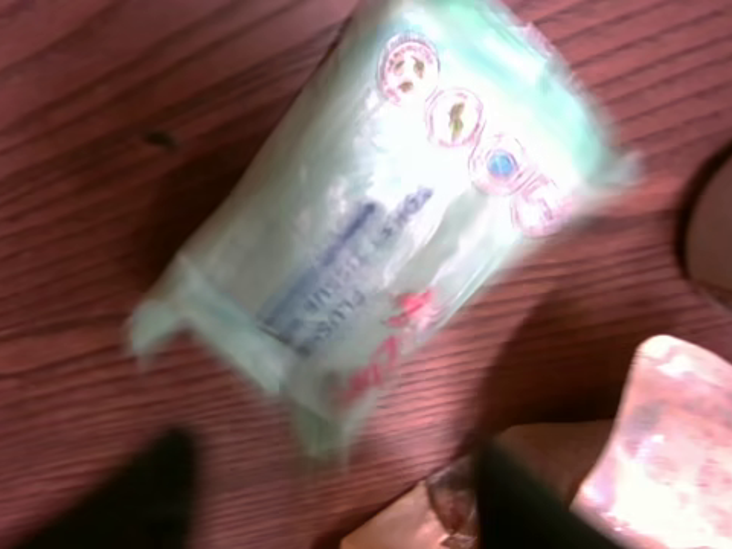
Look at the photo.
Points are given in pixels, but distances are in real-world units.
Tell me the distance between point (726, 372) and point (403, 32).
Looks like 11.5 centimeters.
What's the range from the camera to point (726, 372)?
About 12.9 centimeters from the camera.
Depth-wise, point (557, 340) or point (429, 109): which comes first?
Point (429, 109) is closest.
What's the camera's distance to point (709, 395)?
Somewhere near 12.6 centimeters.
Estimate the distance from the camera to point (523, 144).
Somewhere near 12.6 centimeters.
